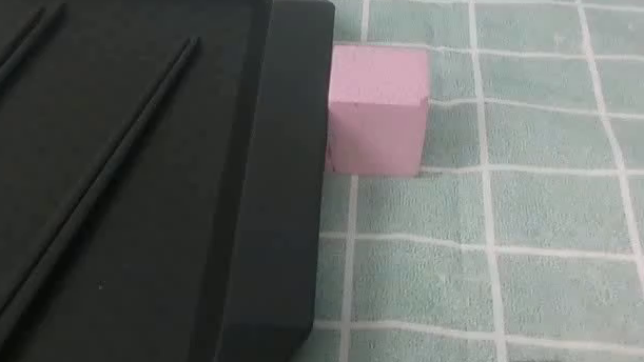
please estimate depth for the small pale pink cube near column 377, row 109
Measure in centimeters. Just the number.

32.7

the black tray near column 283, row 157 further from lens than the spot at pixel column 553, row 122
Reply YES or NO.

NO.

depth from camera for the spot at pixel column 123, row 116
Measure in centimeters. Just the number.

36.5

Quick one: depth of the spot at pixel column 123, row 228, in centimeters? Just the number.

32.0

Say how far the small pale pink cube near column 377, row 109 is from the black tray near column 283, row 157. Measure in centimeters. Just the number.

4.1

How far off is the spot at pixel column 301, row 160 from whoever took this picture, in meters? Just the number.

0.305

